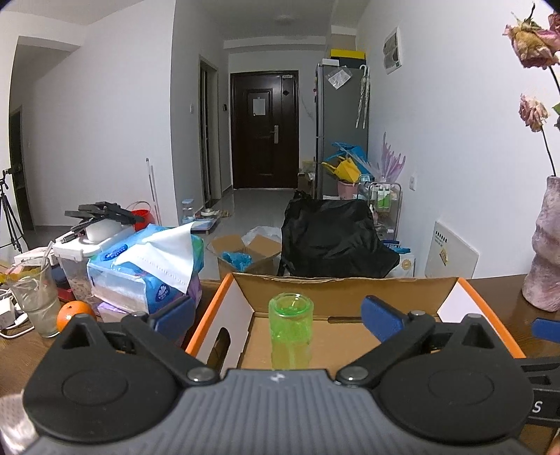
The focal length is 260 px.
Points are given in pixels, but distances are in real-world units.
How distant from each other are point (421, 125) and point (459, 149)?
446 millimetres

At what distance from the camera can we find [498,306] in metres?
0.32

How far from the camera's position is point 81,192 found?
7.816ft

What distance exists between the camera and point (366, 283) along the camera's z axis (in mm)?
318

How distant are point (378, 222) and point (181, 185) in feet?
6.36

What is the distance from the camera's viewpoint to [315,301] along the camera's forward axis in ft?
1.10

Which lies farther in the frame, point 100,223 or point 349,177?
point 349,177

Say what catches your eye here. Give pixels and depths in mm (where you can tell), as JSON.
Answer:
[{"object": "cardboard box", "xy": [345, 284], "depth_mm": 322}, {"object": "drinking glass", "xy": [33, 300]}, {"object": "green bottle", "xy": [290, 330], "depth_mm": 173}]

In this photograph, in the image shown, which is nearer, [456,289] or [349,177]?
[456,289]

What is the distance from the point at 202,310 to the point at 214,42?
400.4cm

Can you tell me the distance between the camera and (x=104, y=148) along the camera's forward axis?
7.279ft

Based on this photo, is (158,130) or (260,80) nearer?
(158,130)

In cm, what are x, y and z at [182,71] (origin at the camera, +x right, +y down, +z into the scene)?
(-101.5, -170.2, 224.1)

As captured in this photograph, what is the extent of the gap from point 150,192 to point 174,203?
11.10 inches

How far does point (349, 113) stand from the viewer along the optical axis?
2.48 metres

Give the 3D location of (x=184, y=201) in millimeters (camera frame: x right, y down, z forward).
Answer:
(-974, -335, 2587)

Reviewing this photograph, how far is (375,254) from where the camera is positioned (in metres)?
1.21

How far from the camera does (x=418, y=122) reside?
54.11 inches
